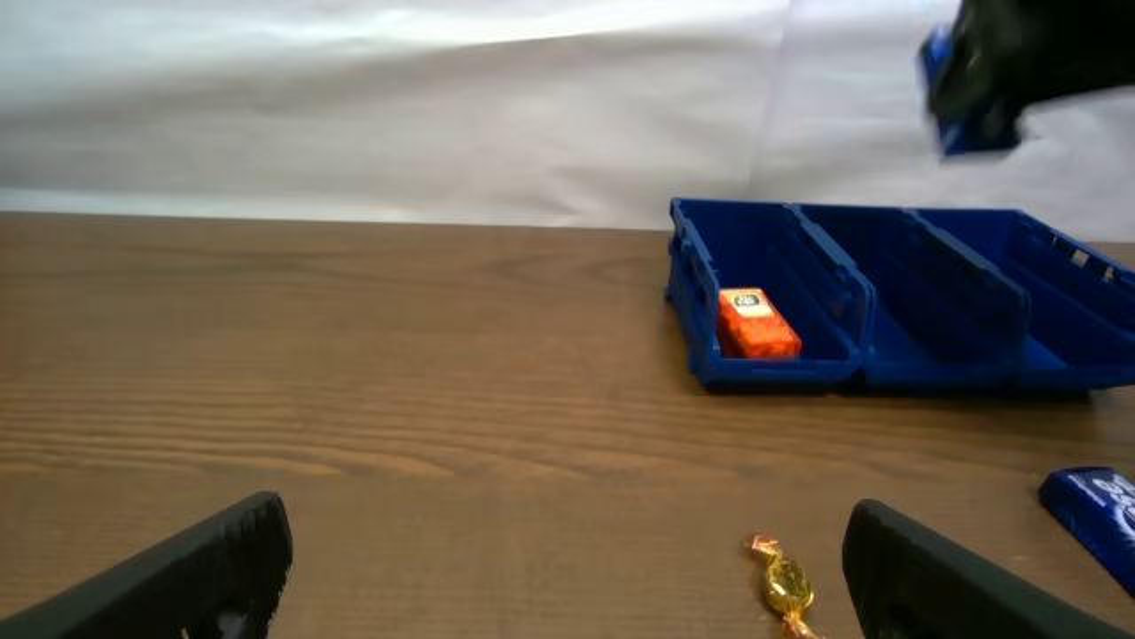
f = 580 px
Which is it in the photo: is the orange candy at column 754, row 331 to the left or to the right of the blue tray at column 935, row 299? Left
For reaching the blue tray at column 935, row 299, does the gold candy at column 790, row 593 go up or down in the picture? Up
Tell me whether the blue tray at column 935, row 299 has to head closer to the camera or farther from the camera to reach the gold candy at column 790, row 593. Closer
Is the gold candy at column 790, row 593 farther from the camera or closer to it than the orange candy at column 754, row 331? Closer
